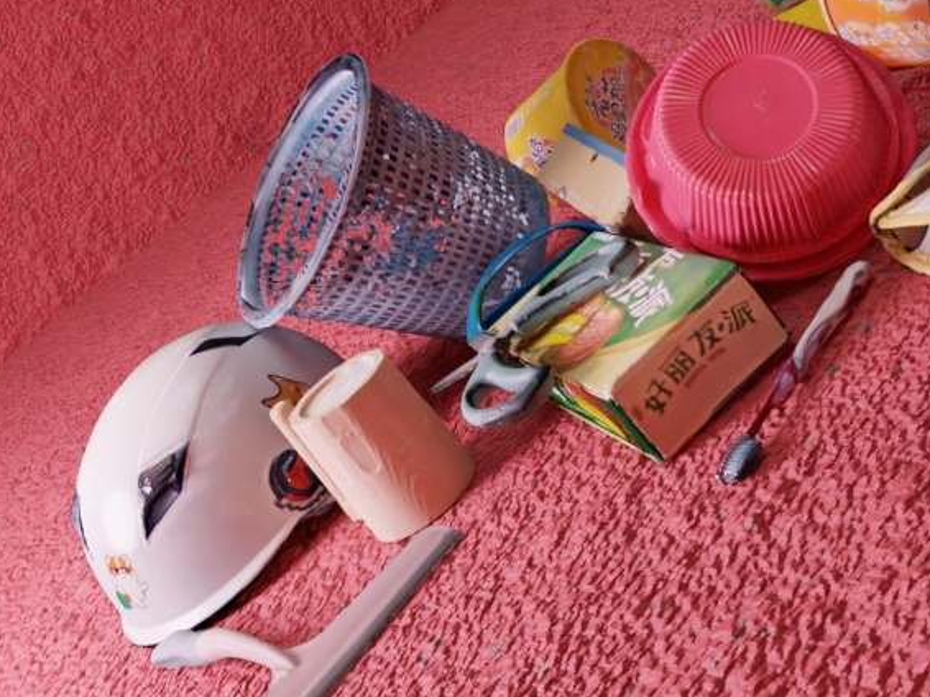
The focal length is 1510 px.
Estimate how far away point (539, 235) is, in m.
1.139
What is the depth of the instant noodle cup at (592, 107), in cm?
137.1
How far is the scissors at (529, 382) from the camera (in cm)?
95.2
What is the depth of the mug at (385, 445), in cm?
103.5
